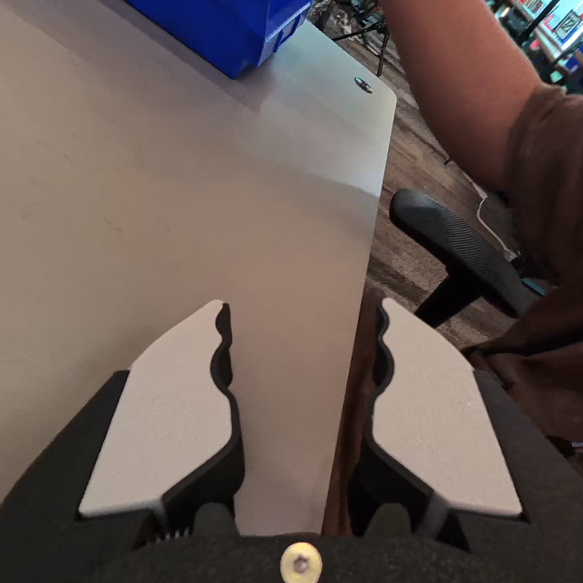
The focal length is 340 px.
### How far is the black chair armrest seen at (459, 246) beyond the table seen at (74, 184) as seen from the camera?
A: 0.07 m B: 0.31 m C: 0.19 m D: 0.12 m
C

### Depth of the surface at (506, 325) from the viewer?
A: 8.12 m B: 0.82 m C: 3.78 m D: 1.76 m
D

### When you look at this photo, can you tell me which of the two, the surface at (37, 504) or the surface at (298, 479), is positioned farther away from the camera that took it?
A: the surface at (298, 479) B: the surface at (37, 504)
A

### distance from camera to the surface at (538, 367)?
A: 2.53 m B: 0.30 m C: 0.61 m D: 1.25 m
B

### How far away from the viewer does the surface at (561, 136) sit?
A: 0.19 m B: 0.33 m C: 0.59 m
B

